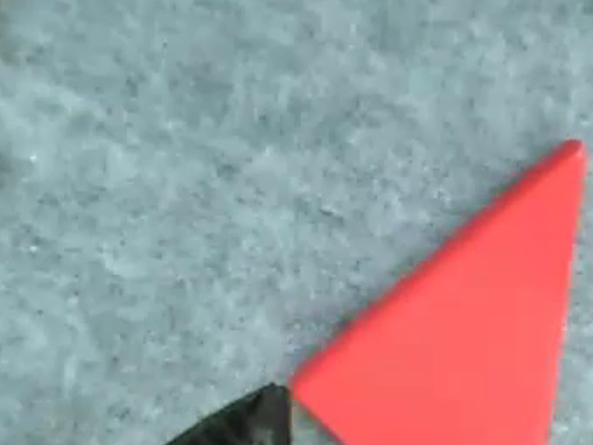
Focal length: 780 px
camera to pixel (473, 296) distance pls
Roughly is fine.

138 mm.

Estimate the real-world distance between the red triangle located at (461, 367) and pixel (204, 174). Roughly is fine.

59 mm.

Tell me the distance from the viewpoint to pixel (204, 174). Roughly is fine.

144 mm.

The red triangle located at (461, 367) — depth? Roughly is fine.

141 mm.

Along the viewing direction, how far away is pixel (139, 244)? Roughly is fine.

147 mm.

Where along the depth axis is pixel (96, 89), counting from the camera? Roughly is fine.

142 mm.

